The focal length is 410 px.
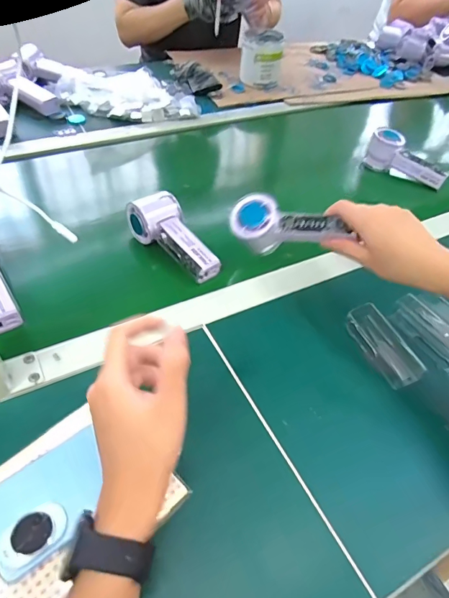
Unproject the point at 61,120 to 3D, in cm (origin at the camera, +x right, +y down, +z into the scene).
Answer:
(-31.3, -34.4, 79.5)

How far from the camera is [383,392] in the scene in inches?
17.26

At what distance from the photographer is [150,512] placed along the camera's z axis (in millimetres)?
283

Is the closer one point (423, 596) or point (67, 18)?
point (423, 596)

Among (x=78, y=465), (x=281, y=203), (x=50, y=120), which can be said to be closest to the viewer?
(x=78, y=465)

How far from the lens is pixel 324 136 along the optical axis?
2359 millimetres

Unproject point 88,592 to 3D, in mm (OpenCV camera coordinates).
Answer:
(-83, 180, 253)

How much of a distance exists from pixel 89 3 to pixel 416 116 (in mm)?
1381

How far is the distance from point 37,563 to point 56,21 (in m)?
1.437

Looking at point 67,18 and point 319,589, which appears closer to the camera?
point 319,589

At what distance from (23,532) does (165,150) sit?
1.262 meters

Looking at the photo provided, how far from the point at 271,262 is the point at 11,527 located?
1.441 ft

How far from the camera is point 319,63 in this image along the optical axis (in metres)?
1.090

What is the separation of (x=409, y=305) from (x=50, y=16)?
1.336 m

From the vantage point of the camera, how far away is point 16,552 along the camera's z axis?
30.6 cm

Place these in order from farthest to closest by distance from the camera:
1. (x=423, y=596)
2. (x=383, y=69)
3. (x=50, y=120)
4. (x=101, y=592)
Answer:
(x=383, y=69)
(x=50, y=120)
(x=423, y=596)
(x=101, y=592)

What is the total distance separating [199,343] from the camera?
469mm

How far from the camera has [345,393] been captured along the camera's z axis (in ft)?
1.428

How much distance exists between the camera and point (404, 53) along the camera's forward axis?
44.23 inches

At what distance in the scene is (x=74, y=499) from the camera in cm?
33.4

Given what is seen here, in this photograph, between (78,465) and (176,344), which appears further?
(78,465)

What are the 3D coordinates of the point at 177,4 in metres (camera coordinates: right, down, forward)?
(-0.118, -0.738, 1.035)

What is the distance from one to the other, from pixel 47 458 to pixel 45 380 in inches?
3.25
